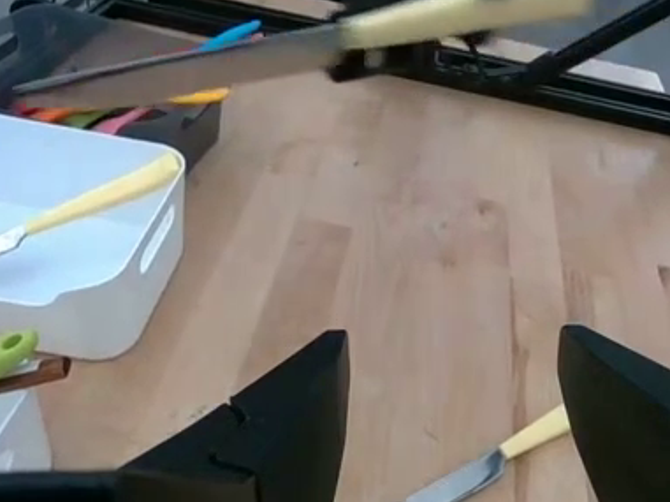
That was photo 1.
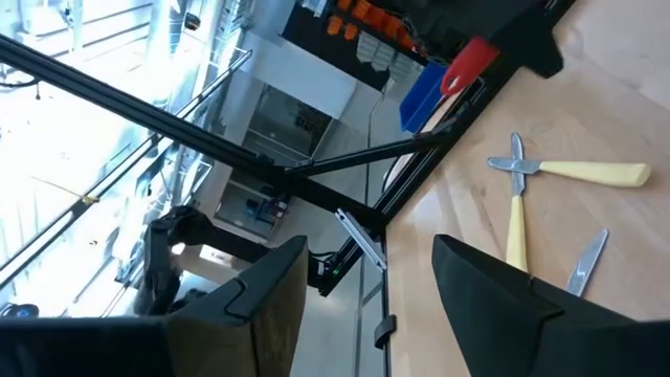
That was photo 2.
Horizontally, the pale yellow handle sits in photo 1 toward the left.
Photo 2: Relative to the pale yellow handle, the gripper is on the left.
